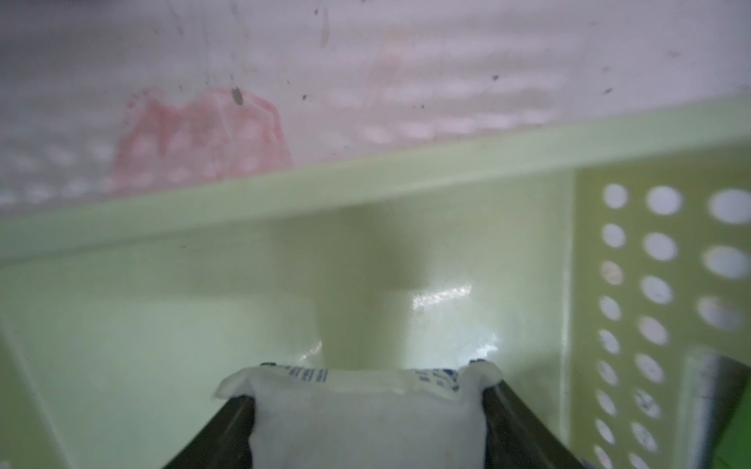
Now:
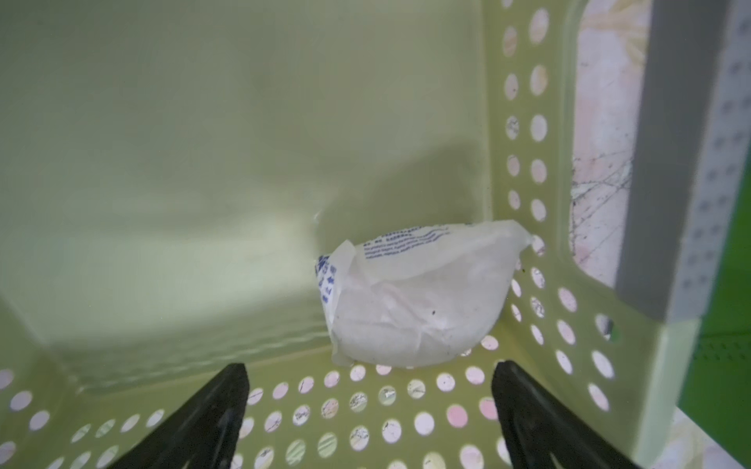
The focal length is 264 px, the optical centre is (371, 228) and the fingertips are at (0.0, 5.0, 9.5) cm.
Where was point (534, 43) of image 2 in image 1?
[646, 338]
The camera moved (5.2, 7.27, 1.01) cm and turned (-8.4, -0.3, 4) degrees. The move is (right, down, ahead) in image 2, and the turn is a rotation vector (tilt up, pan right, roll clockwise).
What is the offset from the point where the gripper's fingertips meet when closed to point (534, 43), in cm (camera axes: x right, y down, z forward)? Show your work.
In image 1: (646, 338)
Lens distortion: small
Without the rotation = (646, 338) rotated by (8.4, 0.3, -4) degrees = (642, 277)
Parallax in y = 277 - 43 = 234 px
Pixels from centre = 277 - 228 = 49 px
Depth = (focal length × move down - pixels from centre × move ahead) / parallax = (264 × 7.27 - 49 × 1.01) / 234 = (1919.28 - 49.49) / 234 = 1869.79 / 234 = 8.0 cm
Right of the camera ≈ 5.0 cm
Down from the camera ≈ -5.3 cm
From the fingertips = (right, down, depth) - fingertips = (5.0, -5.3, 8.0) - (0.0, 5.0, 9.5) = (5.0, -10.3, -1.5) cm
If I closed now, would that point be between the fingertips? no
